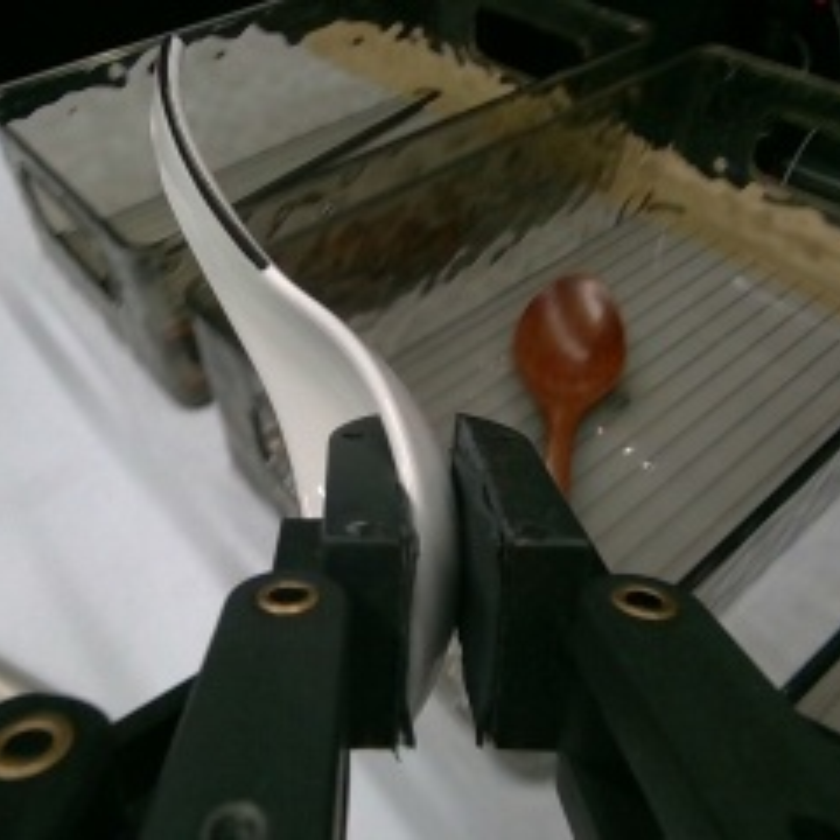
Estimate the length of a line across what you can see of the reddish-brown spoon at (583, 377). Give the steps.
Actual size ≈ 3.7 cm
Opposite edges: (532, 395), (625, 364)
Apparent size = √((625 - 532)² + (395 - 364)²) = 98 px
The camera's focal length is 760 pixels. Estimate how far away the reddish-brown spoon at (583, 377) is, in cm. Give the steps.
Distance from the camera = focal length · actual size / apparent size = 760 · 3.7 / 98 = 28.7 cm
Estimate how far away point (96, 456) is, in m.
0.285
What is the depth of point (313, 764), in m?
0.049
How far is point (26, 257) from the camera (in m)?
0.375
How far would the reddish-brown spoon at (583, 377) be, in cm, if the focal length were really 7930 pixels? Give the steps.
Distance from the camera = focal length · actual size / apparent size = 7930 · 3.7 / 98 = 299.4 cm
